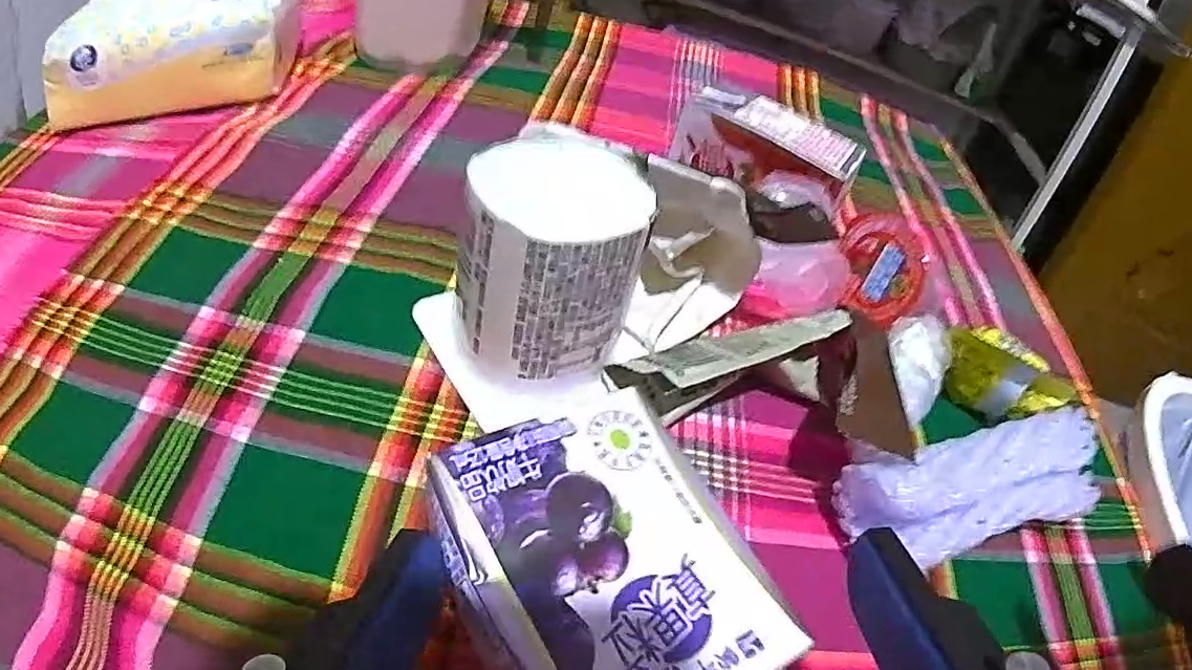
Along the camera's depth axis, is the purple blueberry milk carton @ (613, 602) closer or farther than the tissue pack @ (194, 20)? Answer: closer
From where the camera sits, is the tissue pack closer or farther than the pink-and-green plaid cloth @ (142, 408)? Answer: farther
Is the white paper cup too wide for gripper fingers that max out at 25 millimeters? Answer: yes
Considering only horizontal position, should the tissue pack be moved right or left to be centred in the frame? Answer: right
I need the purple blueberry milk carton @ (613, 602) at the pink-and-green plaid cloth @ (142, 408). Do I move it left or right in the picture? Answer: left
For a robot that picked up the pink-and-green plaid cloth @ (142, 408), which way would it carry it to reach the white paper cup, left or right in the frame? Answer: right
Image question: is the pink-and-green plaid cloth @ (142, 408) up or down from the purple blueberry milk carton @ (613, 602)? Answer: up
